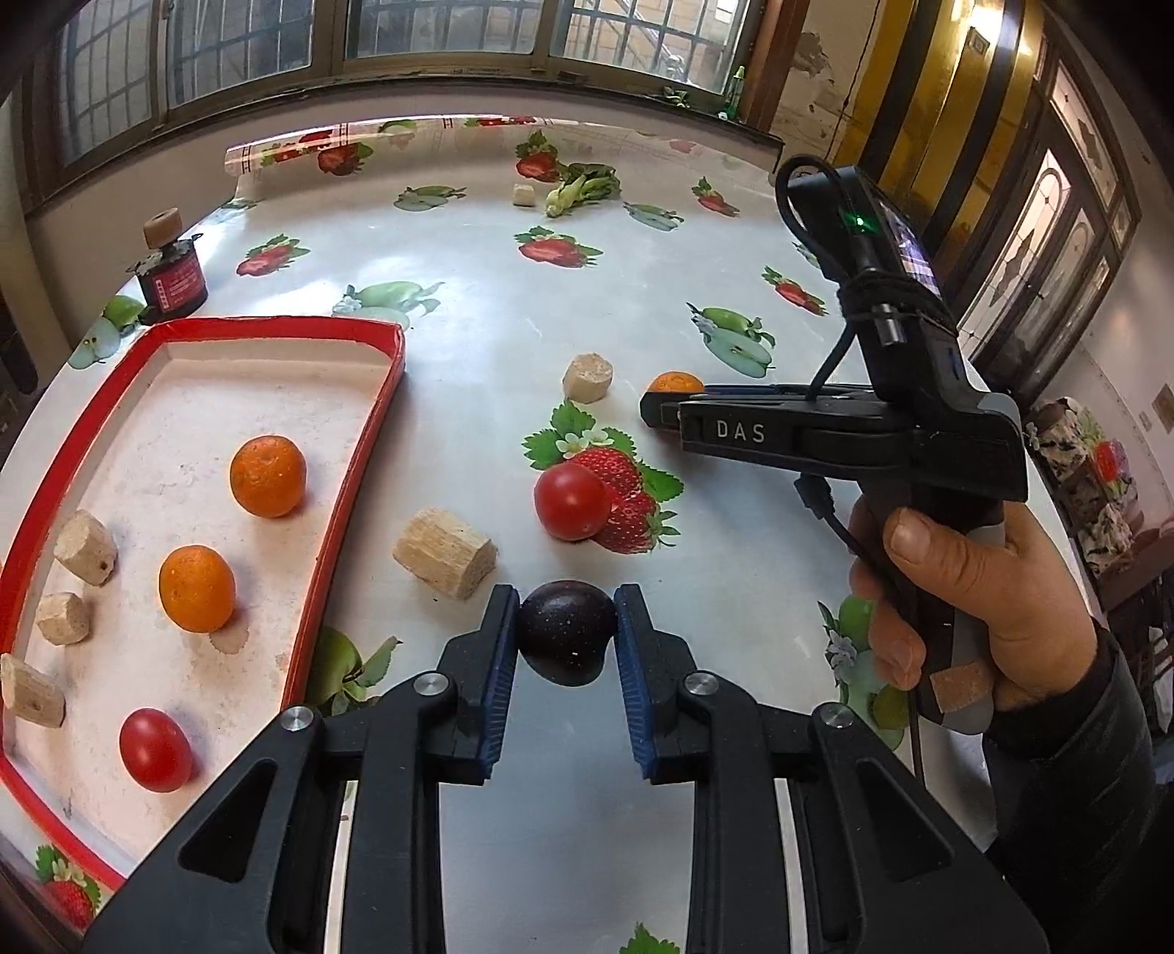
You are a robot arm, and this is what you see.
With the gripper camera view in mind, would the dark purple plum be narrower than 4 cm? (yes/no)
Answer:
Yes.
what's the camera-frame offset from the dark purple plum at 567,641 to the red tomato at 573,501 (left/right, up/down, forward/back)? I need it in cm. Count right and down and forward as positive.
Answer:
0.3, -3.1, 7.4
